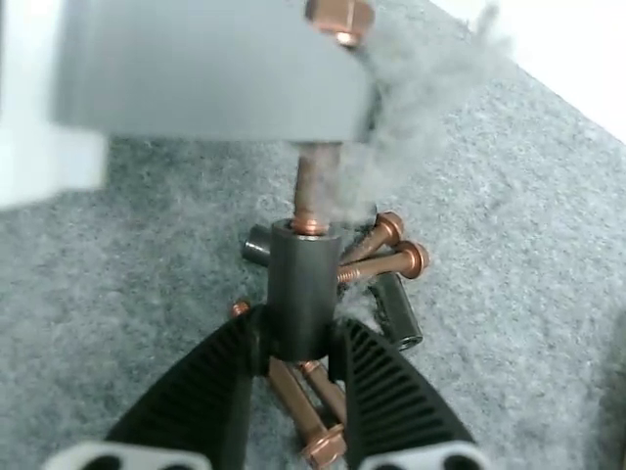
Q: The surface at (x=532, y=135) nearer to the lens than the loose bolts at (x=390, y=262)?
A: No.
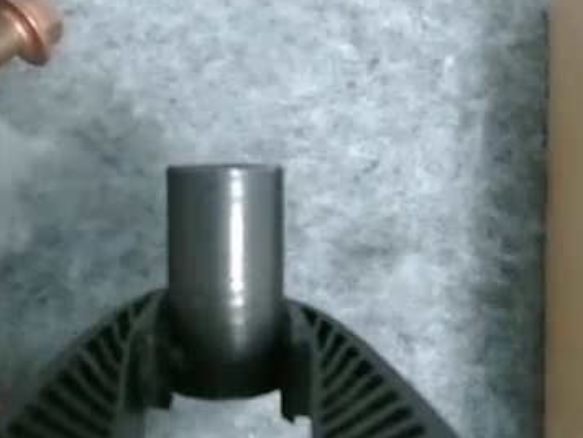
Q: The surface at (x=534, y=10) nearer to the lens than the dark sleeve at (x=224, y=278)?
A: No.
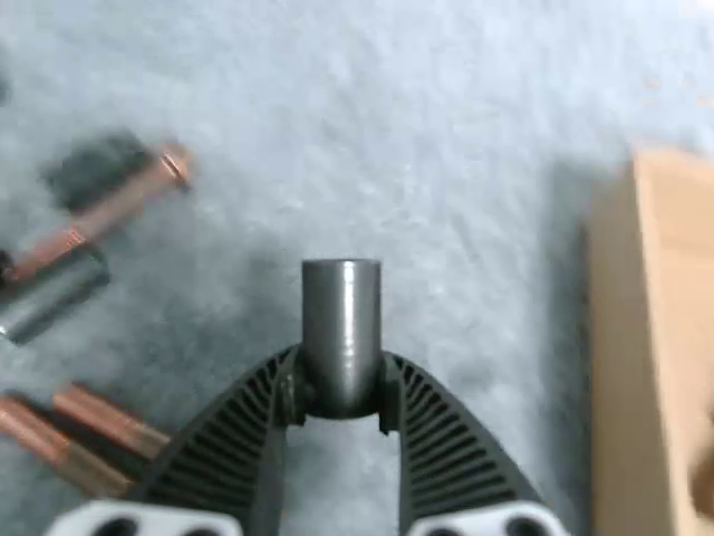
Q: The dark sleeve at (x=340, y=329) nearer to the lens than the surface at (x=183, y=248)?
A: Yes.
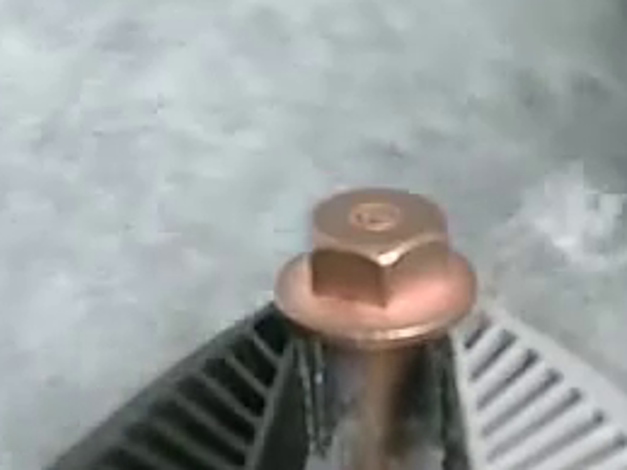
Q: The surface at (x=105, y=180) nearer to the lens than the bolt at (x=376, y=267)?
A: No.
